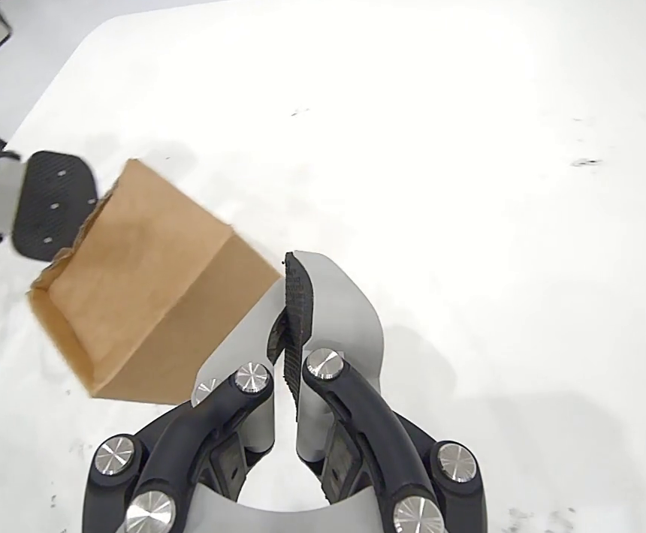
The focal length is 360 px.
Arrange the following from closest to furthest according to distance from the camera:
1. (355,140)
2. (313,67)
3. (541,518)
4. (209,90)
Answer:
(541,518)
(355,140)
(313,67)
(209,90)

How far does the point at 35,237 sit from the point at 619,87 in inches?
12.22

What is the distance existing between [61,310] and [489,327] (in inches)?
7.68

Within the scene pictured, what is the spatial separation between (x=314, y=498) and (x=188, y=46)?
39.1 centimetres

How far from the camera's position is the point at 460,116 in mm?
215

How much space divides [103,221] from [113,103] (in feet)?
0.863

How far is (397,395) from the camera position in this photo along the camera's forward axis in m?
0.168

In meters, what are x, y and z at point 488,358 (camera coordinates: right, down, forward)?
(0.072, 0.041, 0.162)

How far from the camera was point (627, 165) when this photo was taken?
0.572ft

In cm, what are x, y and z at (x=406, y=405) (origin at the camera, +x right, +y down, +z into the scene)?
(3.7, 6.4, 16.5)

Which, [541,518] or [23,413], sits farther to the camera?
[23,413]

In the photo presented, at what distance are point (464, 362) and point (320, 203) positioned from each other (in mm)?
121

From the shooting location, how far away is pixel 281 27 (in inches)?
12.03

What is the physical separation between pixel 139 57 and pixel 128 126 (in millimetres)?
103

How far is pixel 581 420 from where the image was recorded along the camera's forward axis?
0.468 feet

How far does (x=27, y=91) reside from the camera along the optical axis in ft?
5.792

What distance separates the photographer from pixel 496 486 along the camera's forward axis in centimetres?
14.3

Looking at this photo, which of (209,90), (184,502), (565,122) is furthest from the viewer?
(209,90)

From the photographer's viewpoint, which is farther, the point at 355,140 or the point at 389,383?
the point at 355,140

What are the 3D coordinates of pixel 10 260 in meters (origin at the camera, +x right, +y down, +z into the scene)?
(-0.288, -0.006, 0.309)

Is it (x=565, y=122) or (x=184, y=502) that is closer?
(x=184, y=502)

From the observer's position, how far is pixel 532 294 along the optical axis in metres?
0.167

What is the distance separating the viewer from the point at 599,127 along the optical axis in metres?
0.186
